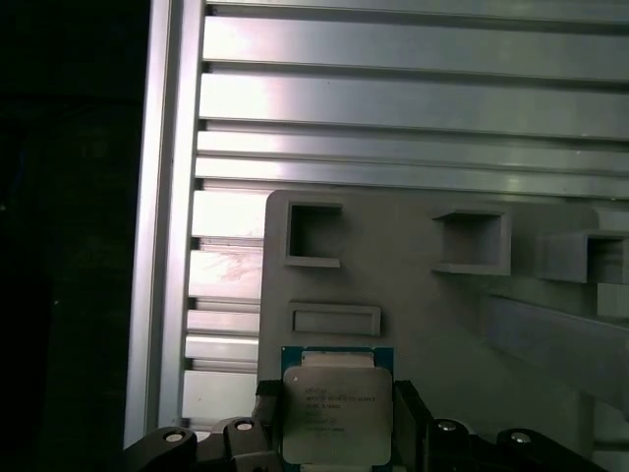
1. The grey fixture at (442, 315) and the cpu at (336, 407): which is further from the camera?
grey fixture
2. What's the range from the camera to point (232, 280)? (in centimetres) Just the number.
25.9
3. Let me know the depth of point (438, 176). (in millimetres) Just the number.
260
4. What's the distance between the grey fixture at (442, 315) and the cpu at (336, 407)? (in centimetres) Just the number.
12.7
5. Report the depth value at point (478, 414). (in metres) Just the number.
0.249
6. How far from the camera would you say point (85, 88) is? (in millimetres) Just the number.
1098
